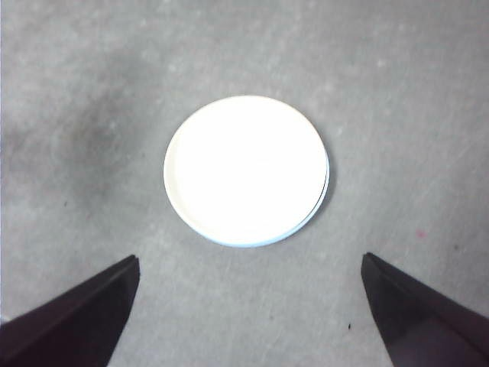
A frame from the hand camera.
**Question:** Pretend the robot grabs the blue plate located at (322, 190) and brings it to the white plate located at (246, 168). Does the gripper carry it left or right in the frame?
**Answer:** Left

**Question:** If the fingers spread to 20 inches, is the white plate located at (246, 168) too wide for them? True or false?
**Answer:** False

